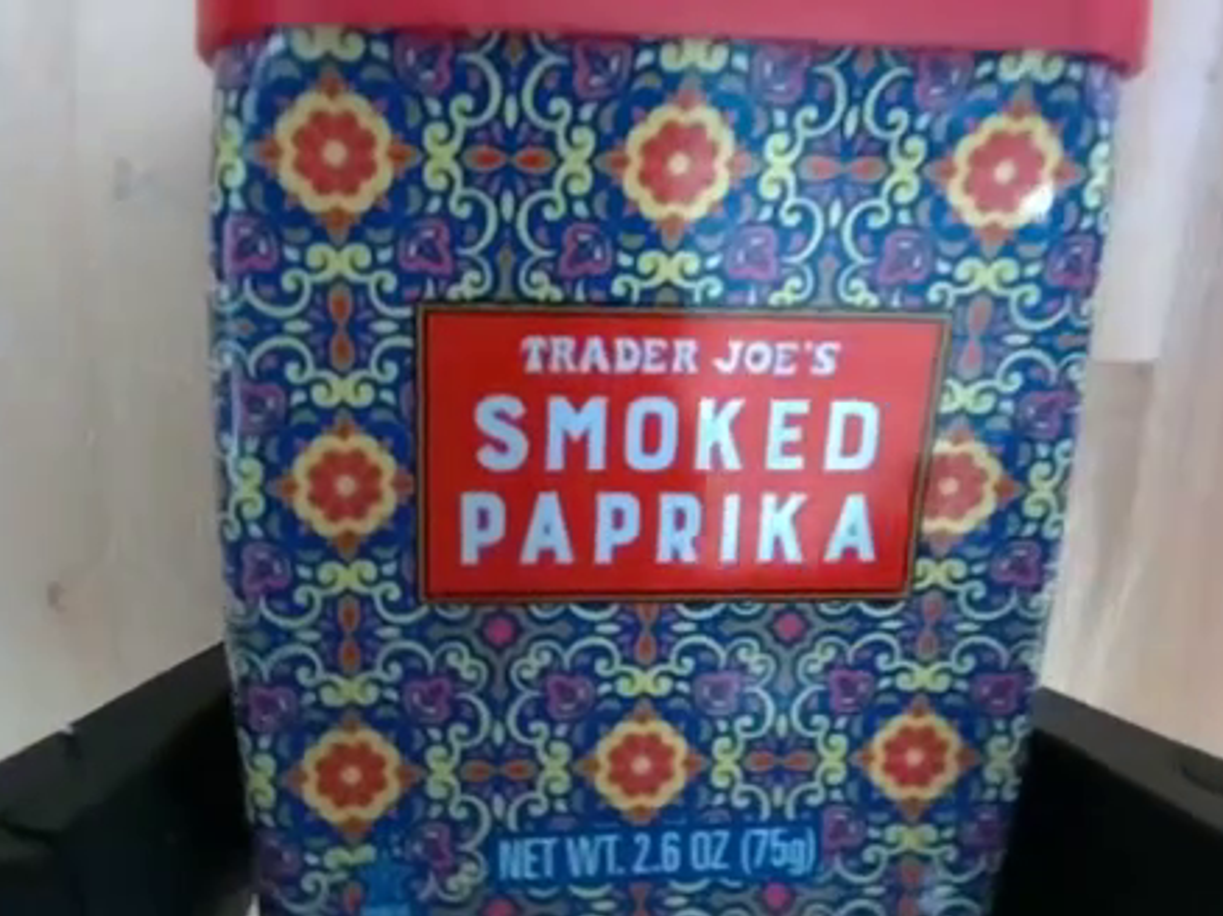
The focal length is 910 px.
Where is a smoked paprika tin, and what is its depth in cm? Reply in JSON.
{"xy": [657, 252], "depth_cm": 6.0}
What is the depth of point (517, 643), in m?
0.066
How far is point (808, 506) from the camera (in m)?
0.065
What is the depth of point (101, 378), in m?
0.102
